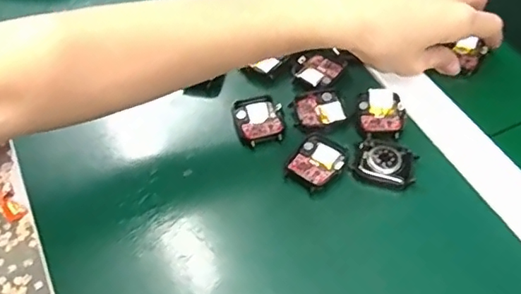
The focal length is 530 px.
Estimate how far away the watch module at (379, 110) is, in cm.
42.6
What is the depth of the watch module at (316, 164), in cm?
39.8
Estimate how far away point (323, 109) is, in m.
0.429
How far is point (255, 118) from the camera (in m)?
0.422
